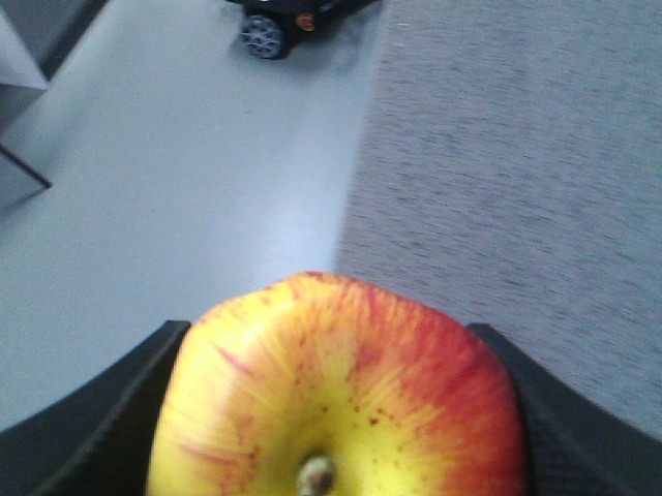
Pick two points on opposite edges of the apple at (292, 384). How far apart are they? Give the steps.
Real span ≈ 6.1 cm
Endpoints: (169, 384), (511, 384)
Span in pixels = 511 - 169 = 342 px
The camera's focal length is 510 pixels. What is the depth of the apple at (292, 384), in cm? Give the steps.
Depth = focal length × real span / span in pixels = 510 × 6.1 / 342 = 9.1 cm
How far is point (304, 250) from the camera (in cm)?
137.0
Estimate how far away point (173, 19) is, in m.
1.955
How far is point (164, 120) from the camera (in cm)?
165.8
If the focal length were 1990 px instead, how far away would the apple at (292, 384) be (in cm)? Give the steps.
Depth = focal length × real span / span in pixels = 1990 × 6.1 / 342 = 35.5 cm
